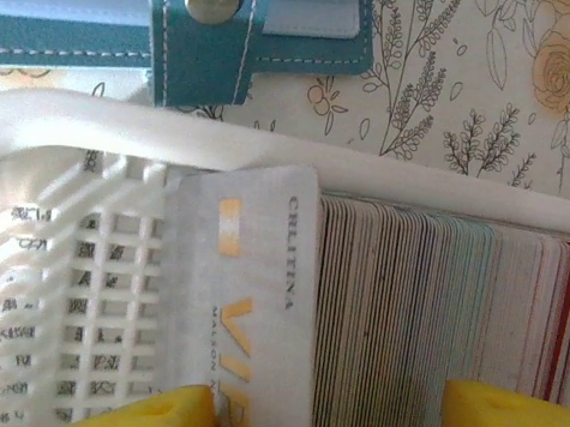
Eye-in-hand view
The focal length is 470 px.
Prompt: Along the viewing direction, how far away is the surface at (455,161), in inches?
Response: Somewhere near 6.2 inches.

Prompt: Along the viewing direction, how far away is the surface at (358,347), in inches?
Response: Somewhere near 3.4 inches.

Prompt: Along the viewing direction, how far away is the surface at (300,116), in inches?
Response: Somewhere near 5.4 inches.

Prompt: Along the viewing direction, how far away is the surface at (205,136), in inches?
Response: Somewhere near 3.4 inches.

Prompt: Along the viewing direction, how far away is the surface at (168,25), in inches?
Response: Somewhere near 3.5 inches.

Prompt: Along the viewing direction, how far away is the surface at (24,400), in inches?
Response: Somewhere near 4.7 inches.

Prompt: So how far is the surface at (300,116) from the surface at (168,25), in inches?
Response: It's about 2.1 inches.

